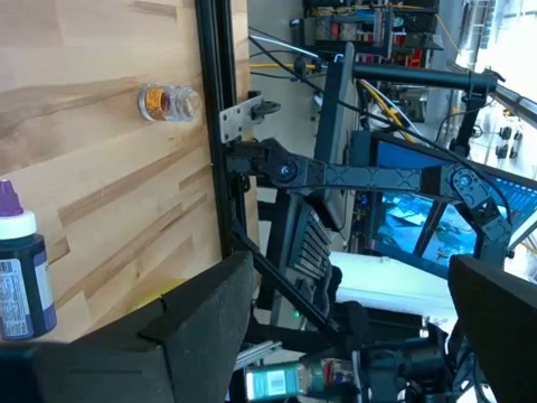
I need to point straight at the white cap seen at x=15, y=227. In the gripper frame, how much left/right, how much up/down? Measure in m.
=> Left 0.228 meters, down 0.048 meters.
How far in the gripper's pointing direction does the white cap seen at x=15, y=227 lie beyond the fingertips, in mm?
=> Approximately 138 millimeters.
